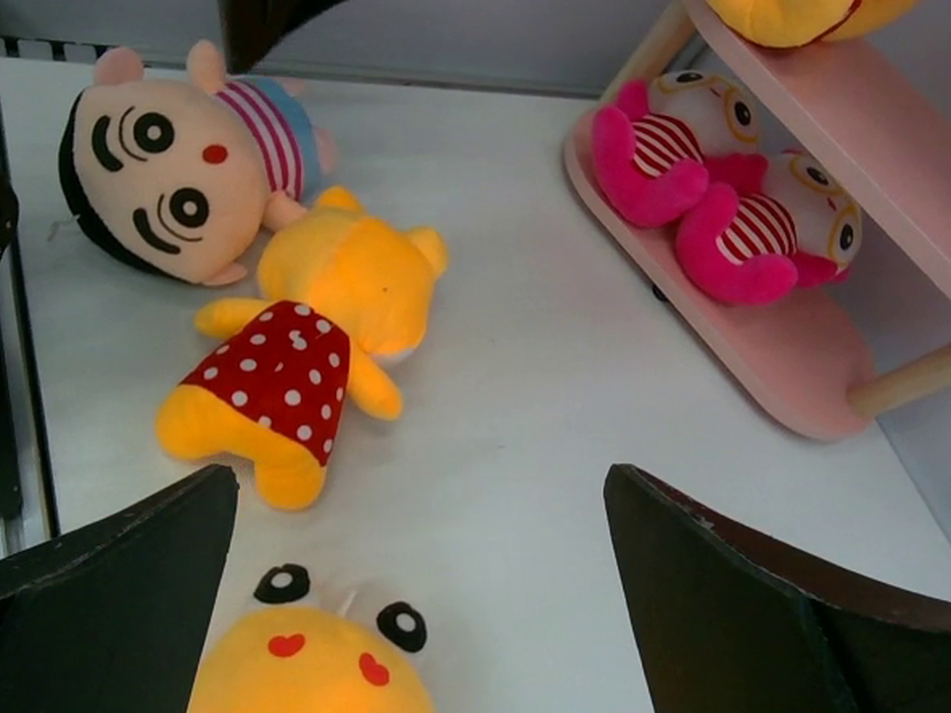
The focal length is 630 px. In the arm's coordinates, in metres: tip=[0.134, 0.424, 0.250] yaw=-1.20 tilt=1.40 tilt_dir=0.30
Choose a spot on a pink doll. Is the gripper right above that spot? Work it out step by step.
Pink doll: pixel (176, 168)
Spot straight below the gripper: (281, 610)
Offset right in the picture ≈ -0.090 m
Offset up in the picture ≈ 0.216 m
Picture right, in the arm's axes = (cos(yaw), sin(yaw)) = (cos(-1.20), sin(-1.20)) = (0.362, -0.932)
Picture up, in the arm's axes = (-sin(yaw), cos(yaw)) = (0.932, 0.362)
Move = offset right · picture right + offset up · picture up = -0.090 · (0.362, -0.932) + 0.216 · (0.932, 0.362) = (0.169, 0.162) m
Goal = tip + move = (0.134, 0.424) + (0.169, 0.162) = (0.303, 0.586) m
Length of the move = √(0.169² + 0.162²) = 0.234 m
Lined up (within 0.02 m)? 0.234 ≥ 0.02, so no
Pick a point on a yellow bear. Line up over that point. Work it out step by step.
Yellow bear: pixel (348, 280)
Spot straight below the gripper: (281, 610)
Offset right in the picture ≈ 0.012 m
Offset up in the picture ≈ 0.177 m
Picture right, in the arm's axes = (cos(yaw), sin(yaw)) = (cos(-1.20), sin(-1.20)) = (0.362, -0.932)
Picture up, in the arm's axes = (-sin(yaw), cos(yaw)) = (0.932, 0.362)
Move = offset right · picture right + offset up · picture up = 0.012 · (0.362, -0.932) + 0.177 · (0.932, 0.362) = (0.169, 0.053) m
Goal = tip + move = (0.134, 0.424) + (0.169, 0.053) = (0.303, 0.477) m
Length of the move = √(0.169² + 0.053²) = 0.177 m
Lined up before moving (within 0.02 m)? 0.177 ≥ 0.02, so no
